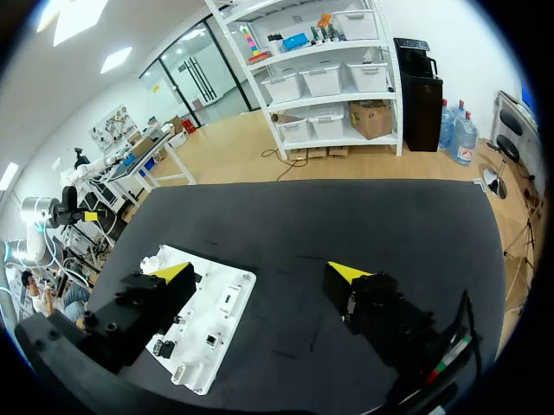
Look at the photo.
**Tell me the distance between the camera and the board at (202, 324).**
0.249 m

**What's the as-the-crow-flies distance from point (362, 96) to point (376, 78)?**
0.190 m

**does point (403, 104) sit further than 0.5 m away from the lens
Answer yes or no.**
yes

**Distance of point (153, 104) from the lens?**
2.847 m

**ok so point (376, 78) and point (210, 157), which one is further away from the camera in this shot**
point (210, 157)

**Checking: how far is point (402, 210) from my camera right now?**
0.255 m

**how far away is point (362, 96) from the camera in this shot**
1.024 m

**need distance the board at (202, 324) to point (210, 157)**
2.352 m

